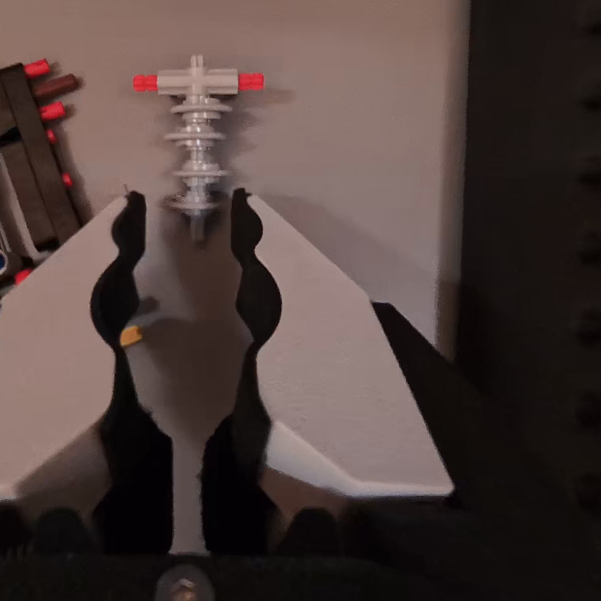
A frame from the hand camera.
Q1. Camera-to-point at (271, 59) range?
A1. about 159 mm

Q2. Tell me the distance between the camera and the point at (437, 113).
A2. about 168 mm

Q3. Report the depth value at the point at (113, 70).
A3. about 151 mm

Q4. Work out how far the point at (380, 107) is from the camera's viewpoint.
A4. about 165 mm

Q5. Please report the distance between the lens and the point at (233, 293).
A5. about 159 mm

